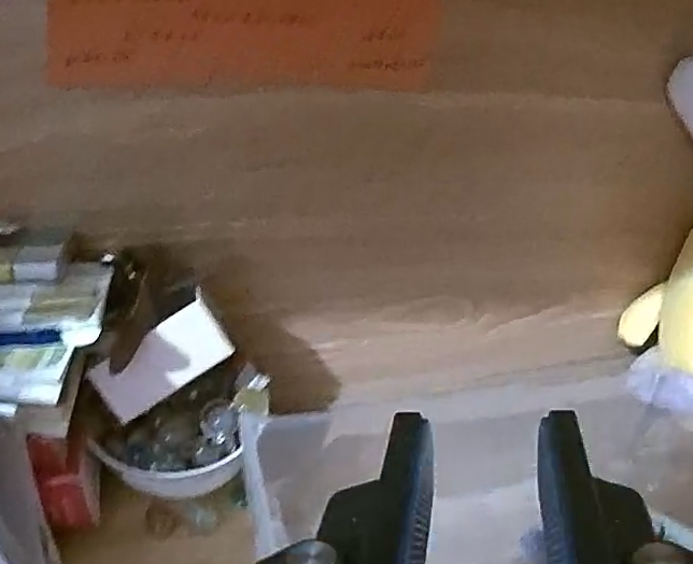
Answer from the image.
**Give the depth of pixel <450, 524> relative to the camera.**
roughly 361 mm

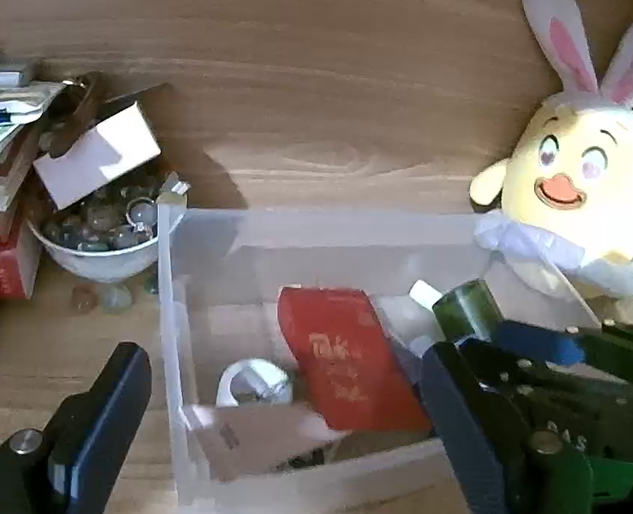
**Give the depth of pixel <218, 353> relative to the camera.**
roughly 275 mm

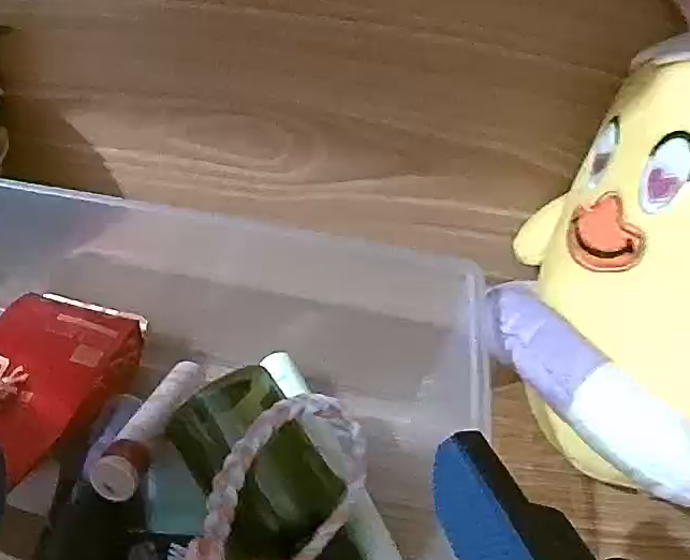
**Give the depth of pixel <58, 534> relative to the camera.**
roughly 178 mm

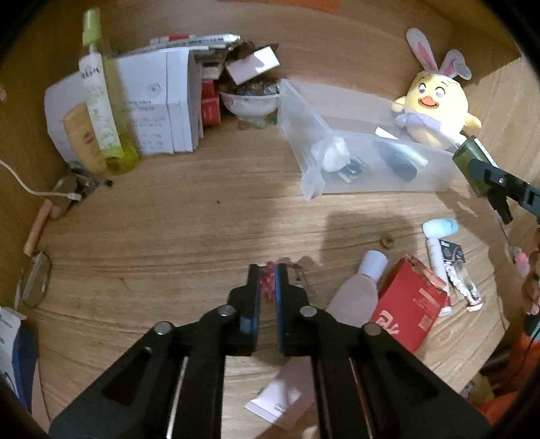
**Give the depth of pixel <412, 301> relative to the camera.**
roughly 118 mm

